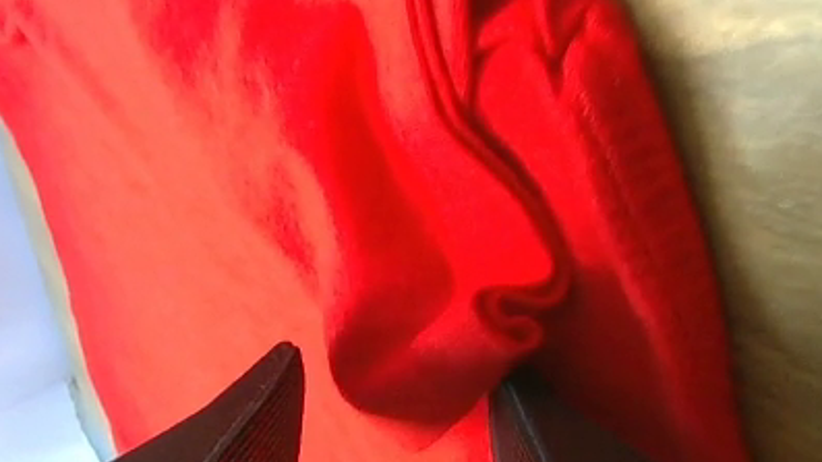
<question>Is the red cloth at (328, 108) rightward of where the gripper currently is? Reply YES or NO.</question>
<answer>NO</answer>
<question>Would a 1.5 cm advance of the TCP along its approach vector fall short of the red cloth at (328, 108)? Reply YES or NO.</question>
<answer>YES</answer>
